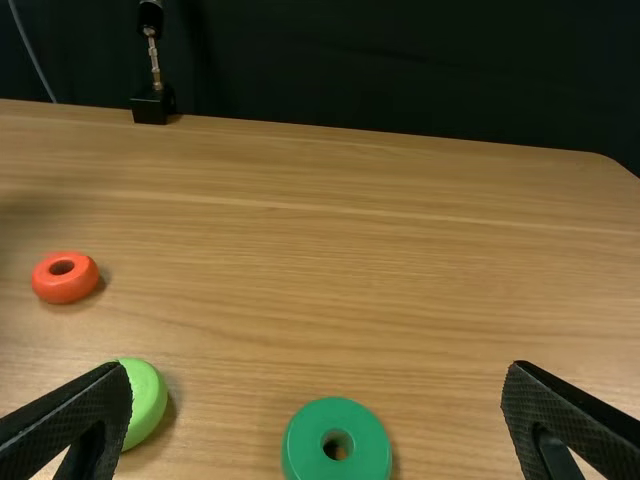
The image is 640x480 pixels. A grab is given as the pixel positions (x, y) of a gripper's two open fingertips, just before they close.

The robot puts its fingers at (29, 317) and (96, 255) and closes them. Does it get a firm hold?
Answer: Yes

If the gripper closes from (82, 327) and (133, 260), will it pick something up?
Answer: No

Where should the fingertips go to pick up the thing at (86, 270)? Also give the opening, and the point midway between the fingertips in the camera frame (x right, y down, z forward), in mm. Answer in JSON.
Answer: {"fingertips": [[18, 301], [113, 268]], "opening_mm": 65, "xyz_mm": [-187, 33, 293]}

